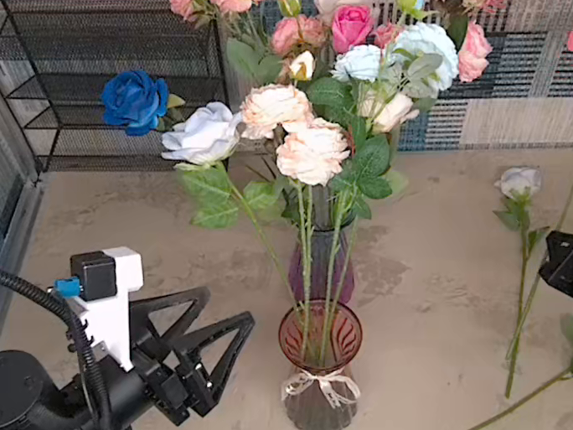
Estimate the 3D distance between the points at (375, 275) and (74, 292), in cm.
65.3
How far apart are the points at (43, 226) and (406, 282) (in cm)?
64.4
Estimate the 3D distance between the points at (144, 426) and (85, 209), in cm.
44.4
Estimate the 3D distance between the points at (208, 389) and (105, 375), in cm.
8.0
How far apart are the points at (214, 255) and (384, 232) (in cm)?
29.8
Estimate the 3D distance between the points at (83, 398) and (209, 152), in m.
0.261
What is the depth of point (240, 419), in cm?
90.4
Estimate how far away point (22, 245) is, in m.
1.127
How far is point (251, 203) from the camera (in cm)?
70.1
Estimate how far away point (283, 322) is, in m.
0.760
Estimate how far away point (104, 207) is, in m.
1.170
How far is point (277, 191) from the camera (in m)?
0.716
